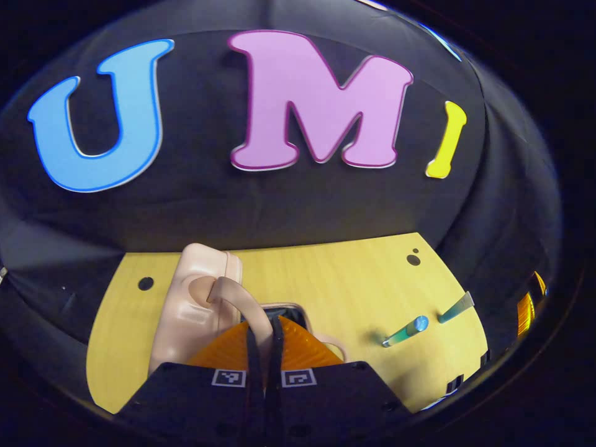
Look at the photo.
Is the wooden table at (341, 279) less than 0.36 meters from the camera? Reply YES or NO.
NO
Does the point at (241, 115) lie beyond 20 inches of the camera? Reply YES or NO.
NO
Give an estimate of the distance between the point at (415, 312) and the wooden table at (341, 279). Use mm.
247 millimeters or so.
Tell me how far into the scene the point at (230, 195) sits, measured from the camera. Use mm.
Close to 377 millimeters.
